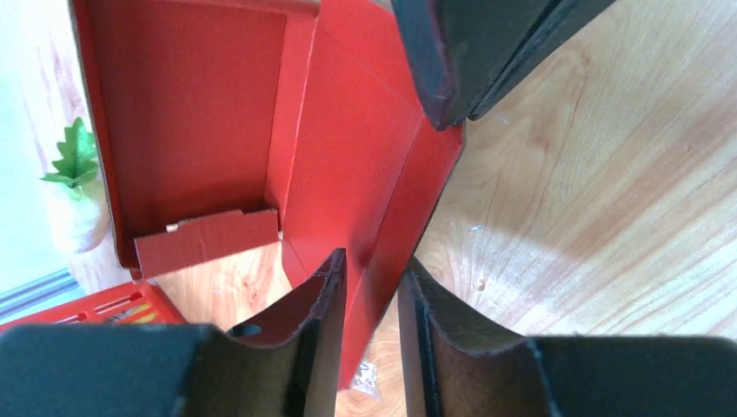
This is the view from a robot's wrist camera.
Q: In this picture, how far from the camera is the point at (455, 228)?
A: Approximately 16.1 cm.
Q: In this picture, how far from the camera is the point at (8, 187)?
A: Approximately 54.5 cm.
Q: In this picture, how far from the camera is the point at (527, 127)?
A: Approximately 12.9 cm.
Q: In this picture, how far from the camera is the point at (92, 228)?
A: Approximately 38.4 cm.
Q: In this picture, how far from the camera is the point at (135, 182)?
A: Approximately 16.1 cm.
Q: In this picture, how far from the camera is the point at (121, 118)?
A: Approximately 14.2 cm.
